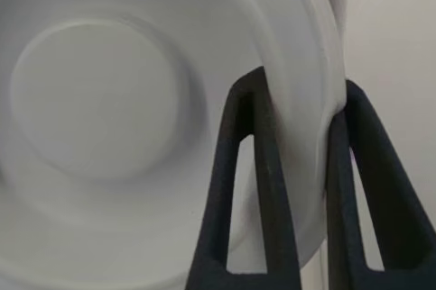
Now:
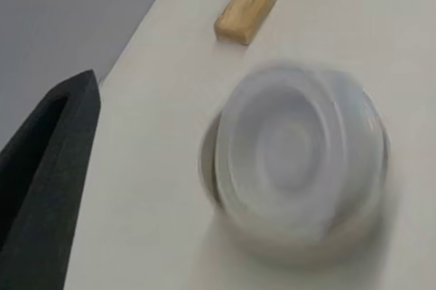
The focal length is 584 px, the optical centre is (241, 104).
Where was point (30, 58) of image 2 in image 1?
out of view
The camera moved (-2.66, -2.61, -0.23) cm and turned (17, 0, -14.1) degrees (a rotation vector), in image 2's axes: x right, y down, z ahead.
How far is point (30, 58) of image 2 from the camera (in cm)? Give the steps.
In image 1: out of view, so can't triangulate
Depth by eye ≈ 41.4 cm
